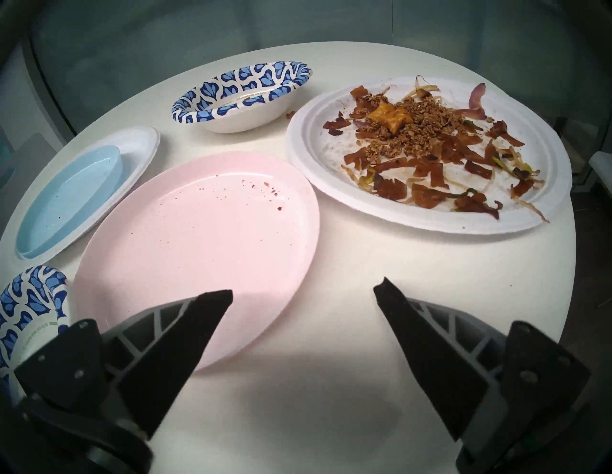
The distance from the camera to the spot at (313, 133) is 8.8 in.
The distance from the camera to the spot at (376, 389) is 3.9 in.
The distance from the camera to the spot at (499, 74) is 26.1 in.
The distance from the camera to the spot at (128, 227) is 7.4 in.
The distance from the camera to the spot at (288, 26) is 24.6 in.
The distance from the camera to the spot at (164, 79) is 29.1 in.
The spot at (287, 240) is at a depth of 6.2 in.
